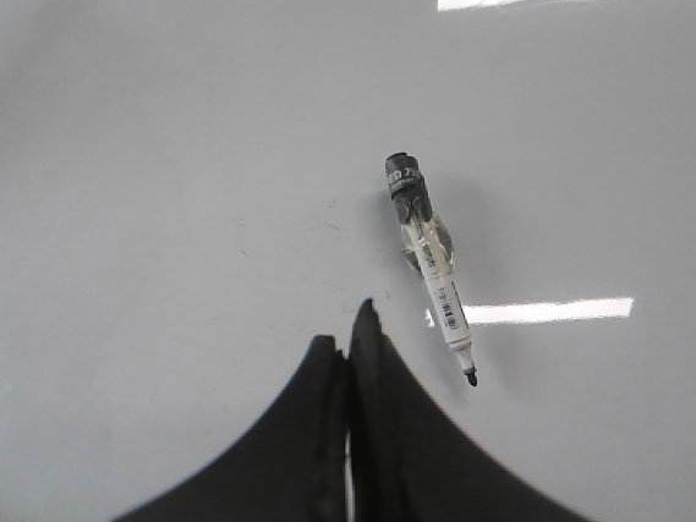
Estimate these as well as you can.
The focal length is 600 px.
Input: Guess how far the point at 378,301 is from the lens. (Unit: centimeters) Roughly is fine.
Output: 36
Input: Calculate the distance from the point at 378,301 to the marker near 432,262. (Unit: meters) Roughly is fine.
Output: 0.04
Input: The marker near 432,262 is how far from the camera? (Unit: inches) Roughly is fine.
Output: 13
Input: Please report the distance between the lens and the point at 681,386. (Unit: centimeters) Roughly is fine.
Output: 34
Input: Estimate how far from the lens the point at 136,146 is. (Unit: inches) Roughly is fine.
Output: 15
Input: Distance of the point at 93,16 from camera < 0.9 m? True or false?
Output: True
